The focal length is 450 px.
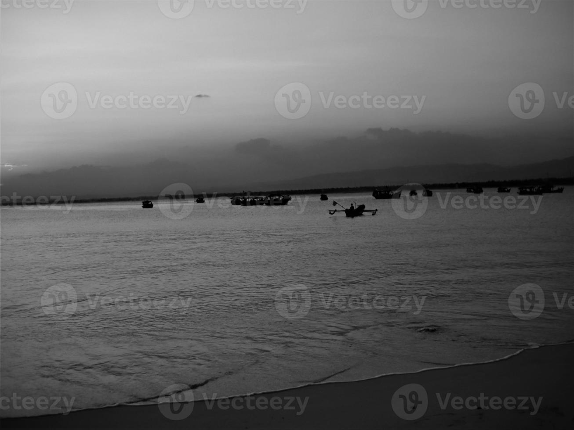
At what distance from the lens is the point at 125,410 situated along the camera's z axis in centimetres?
606

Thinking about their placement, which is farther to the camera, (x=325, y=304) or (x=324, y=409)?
(x=325, y=304)

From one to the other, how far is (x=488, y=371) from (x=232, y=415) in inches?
156

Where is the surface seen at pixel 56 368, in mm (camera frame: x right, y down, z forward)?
(-3975, 2653, 7832)

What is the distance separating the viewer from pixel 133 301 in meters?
13.3

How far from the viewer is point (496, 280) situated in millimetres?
15133

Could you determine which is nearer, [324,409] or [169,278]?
[324,409]

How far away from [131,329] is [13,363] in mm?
2453

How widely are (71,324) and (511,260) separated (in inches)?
688

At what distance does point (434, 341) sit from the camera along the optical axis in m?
8.58

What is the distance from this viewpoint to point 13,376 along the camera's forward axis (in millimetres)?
7512

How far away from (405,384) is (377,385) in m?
0.40

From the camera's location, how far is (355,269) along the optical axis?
18.5m

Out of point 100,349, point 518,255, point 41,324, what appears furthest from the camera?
point 518,255

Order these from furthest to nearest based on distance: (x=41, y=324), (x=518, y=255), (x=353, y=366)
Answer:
(x=518, y=255) → (x=41, y=324) → (x=353, y=366)

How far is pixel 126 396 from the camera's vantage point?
6504 mm

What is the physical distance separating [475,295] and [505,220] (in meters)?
39.1

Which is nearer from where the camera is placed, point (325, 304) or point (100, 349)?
point (100, 349)

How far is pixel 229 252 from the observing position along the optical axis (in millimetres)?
25344

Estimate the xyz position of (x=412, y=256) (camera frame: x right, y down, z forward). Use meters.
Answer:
(6.01, 2.00, 21.78)

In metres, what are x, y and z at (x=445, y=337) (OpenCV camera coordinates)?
(3.07, 2.39, 8.81)

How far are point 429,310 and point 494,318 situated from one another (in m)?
1.48

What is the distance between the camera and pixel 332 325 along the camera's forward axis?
32.8 feet
